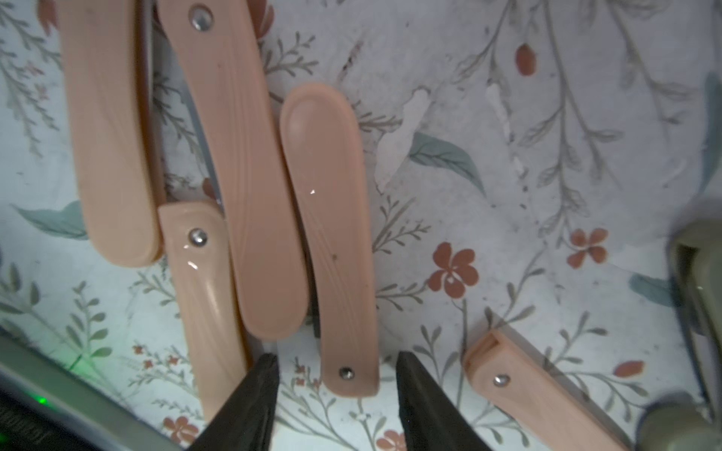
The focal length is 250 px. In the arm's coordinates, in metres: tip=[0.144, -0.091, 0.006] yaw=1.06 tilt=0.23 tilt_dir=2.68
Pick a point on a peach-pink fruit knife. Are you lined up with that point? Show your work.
Peach-pink fruit knife: pixel (332, 234)
Where the gripper would land: (344, 367)
Error right in the picture ~ -0.003 m
Error up in the picture ~ 0.051 m
Picture right, in the arm's axes = (cos(yaw), sin(yaw)) = (cos(1.06), sin(1.06)) = (0.489, 0.872)
Picture up, in the arm's axes = (-sin(yaw), cos(yaw)) = (-0.872, 0.489)
Move = error right * picture right + error up * picture up = -0.003 * (0.489, 0.872) + 0.051 * (-0.872, 0.489) = (-0.046, 0.022) m
Goal = tip + move = (0.144, -0.091) + (-0.046, 0.022) = (0.098, -0.069) m
Length of the move = sqrt((-0.046)**2 + 0.022**2) = 0.051 m
Lined up (within 0.02 m)? 0.051 >= 0.02, so no
